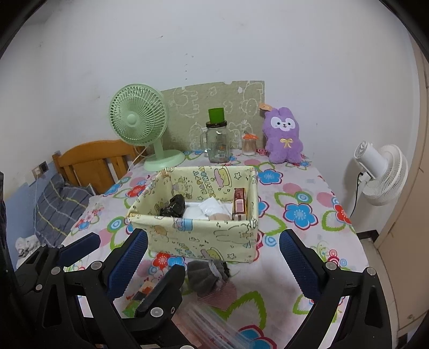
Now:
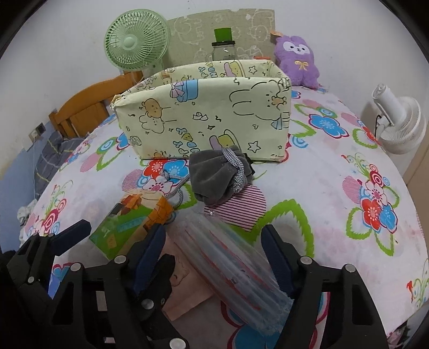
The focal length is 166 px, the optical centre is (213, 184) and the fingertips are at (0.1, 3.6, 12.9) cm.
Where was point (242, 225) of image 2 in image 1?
[220, 307]
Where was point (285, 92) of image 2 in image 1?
[252, 230]
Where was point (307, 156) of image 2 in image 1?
[273, 254]
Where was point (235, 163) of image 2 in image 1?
[216, 275]
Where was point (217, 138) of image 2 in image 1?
[205, 250]
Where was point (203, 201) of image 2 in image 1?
[196, 293]
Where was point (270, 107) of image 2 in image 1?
[242, 238]
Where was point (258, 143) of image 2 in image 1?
[234, 254]
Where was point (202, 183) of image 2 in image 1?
[195, 285]
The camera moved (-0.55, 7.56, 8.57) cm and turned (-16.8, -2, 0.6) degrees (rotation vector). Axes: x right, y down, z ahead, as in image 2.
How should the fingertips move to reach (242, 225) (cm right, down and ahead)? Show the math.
Same point in image 1: (220, 307)
Lens distortion: too large to triangulate
Depth ≈ 13.7 cm
Right of the camera ≈ 2.5 cm
Down from the camera ≈ 3.5 cm
Offset = (right, down, depth) - fingertips = (2.5, 3.5, 13.7) - (0.1, 3.6, 12.9) = (2.4, -0.1, 0.8) cm
Would the fingertips close on that exact spot? maybe
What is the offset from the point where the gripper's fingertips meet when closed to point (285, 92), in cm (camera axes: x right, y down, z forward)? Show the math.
Same point in image 1: (252, 230)
Lens distortion: too large to triangulate
Depth ≈ 11.5 cm
Right of the camera ≈ 6.1 cm
Down from the camera ≈ -7.8 cm
Offset = (right, down, depth) - fingertips = (6.1, -7.8, 11.5) - (0.1, 3.6, 12.9) = (6.0, -11.4, -1.4) cm
Would the fingertips close on that exact spot? no
